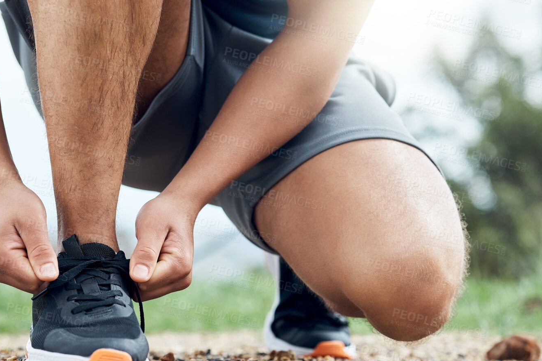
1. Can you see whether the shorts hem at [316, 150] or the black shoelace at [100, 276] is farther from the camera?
the shorts hem
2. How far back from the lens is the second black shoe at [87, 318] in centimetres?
68.0 cm
